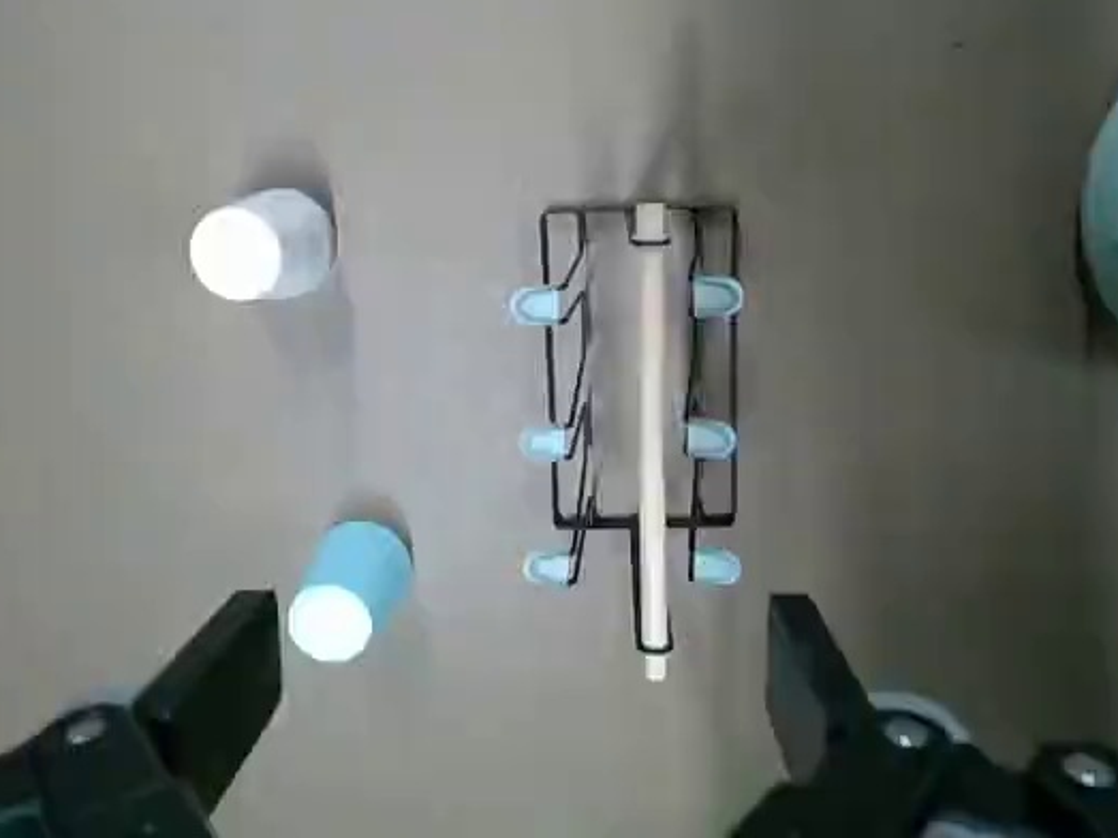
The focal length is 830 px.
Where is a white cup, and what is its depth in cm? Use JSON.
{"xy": [261, 249], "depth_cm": 49.6}
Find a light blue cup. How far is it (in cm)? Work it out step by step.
Position in the image: (358, 582)
Edge pixels: (318, 660), (385, 526)
Size in the image = sqrt((385 - 318)^2 + (660 - 526)^2) = 150 px
Real size: about 10.4 cm
Distance from the camera = focal length * real size / size in the image = 830 * 10.4 / 150 = 57.5 cm
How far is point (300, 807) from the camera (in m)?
0.658
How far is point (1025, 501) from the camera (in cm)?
59.4
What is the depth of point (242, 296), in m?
0.504
